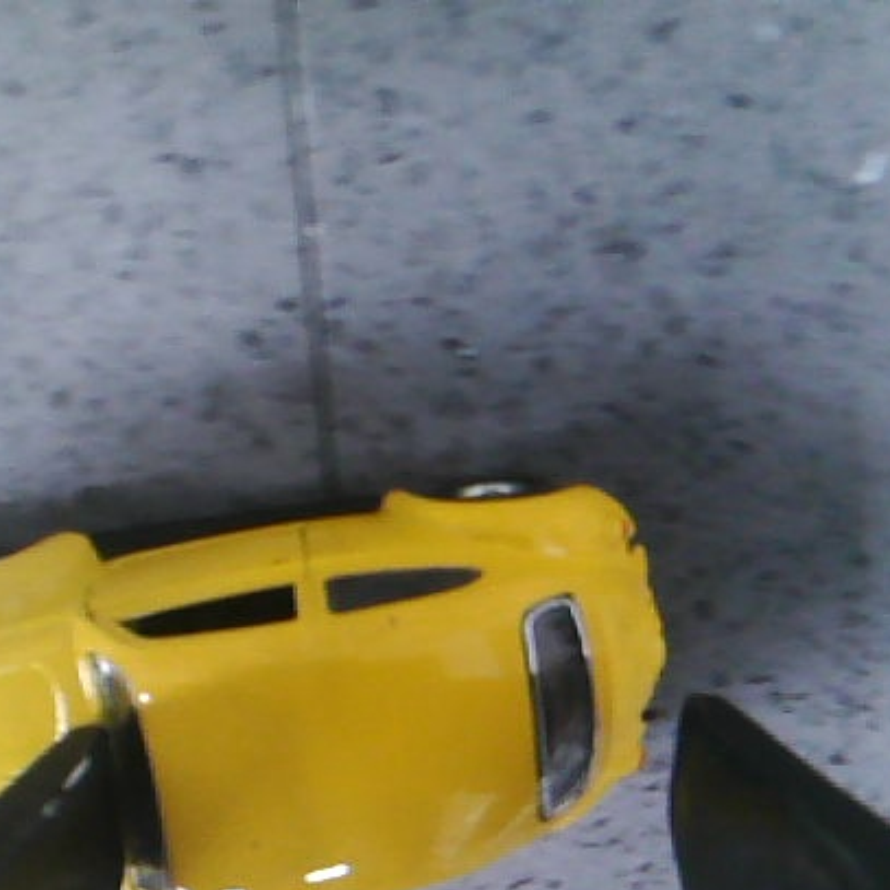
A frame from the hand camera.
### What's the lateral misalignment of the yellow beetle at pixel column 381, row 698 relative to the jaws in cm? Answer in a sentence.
In the left-right direction, the yellow beetle at pixel column 381, row 698 is displaced from the claw by 0.4 centimeters left.

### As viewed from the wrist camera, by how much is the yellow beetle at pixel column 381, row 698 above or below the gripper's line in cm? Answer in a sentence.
The tool-frame vertical offset from the gripper line to the yellow beetle at pixel column 381, row 698 comes out to 1.2 centimeters up.

